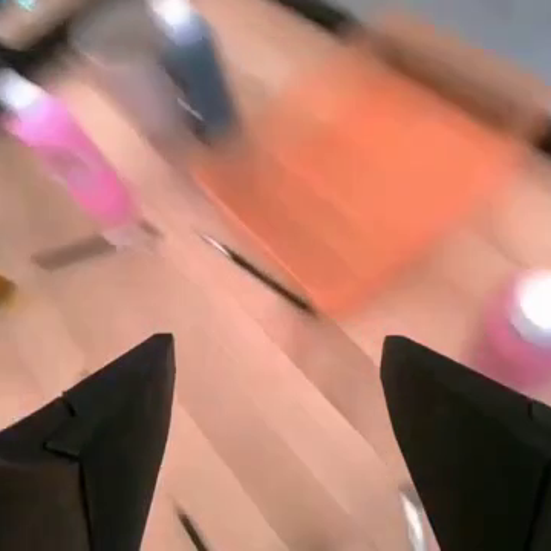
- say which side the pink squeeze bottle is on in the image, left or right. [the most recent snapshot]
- left
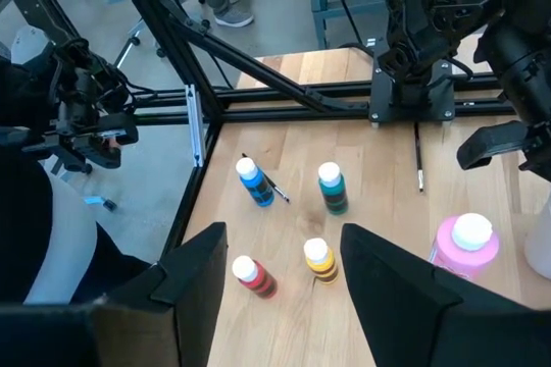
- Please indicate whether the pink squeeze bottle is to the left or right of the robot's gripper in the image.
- right
